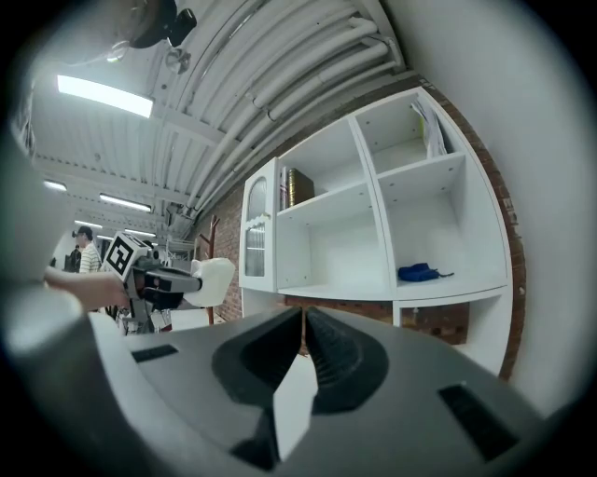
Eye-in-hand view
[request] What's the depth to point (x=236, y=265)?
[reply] ~141.7 cm
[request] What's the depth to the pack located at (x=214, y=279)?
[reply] ~24.2 cm
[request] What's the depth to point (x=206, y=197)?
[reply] ~207.3 cm
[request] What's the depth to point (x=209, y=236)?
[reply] ~226.2 cm
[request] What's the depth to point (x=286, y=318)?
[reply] ~8.4 cm
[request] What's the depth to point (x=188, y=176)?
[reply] ~205.7 cm
